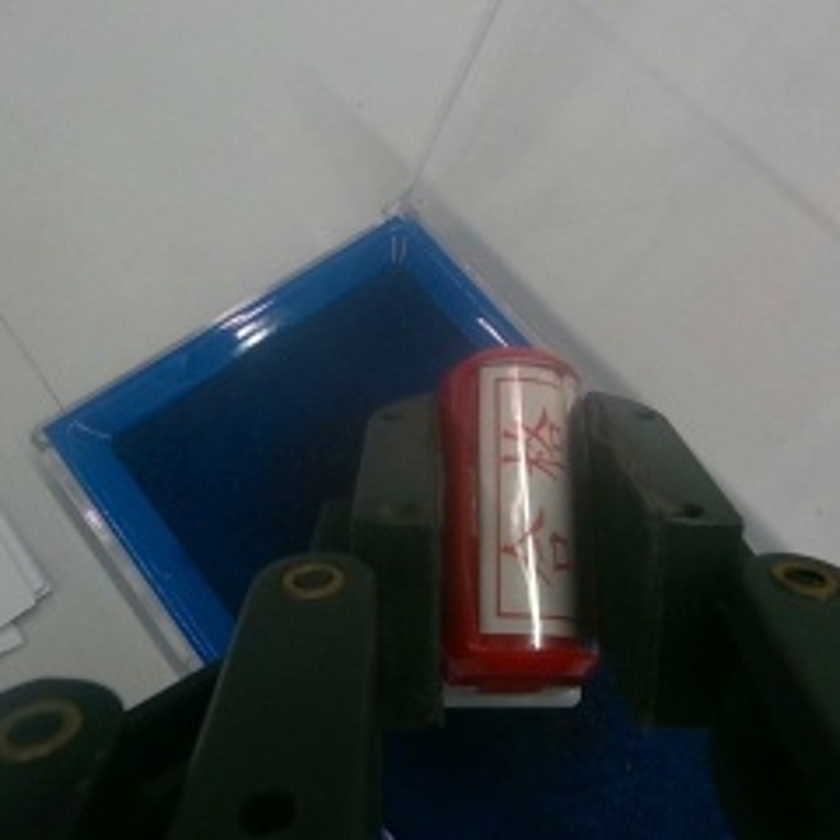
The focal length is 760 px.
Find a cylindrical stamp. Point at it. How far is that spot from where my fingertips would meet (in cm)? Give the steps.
Where the fingertips would meet: at (503, 463), depth ≈ 11.2 cm
Cylindrical stamp: at (519, 652), depth ≈ 8.4 cm
Forward = object depth - fingertip depth = 8.4 - 11.2 = -2.8 cm
Right of the fingertips ≈ 0.0 cm
Down from the fingertips ≈ 1.9 cm
Straight-line distance = √(forward² + right² + down²) = √((-2.8)² + 0.0² + 1.9²) = 3.4 cm
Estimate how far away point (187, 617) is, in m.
0.124
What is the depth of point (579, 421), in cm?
10.0
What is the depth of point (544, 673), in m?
0.086
